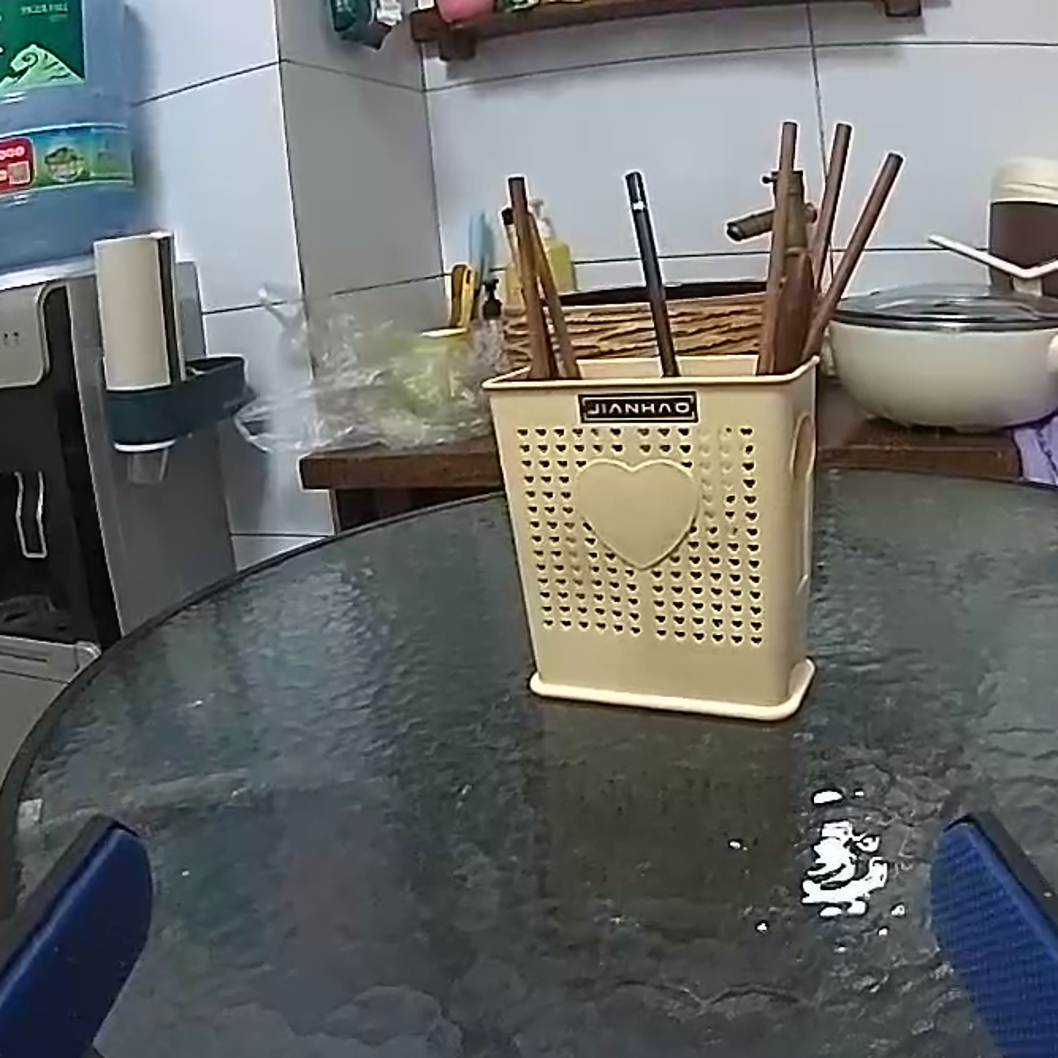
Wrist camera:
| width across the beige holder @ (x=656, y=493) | 14 cm |
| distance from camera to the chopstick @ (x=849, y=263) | 42 cm |
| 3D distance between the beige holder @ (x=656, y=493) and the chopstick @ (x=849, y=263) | 14 cm |
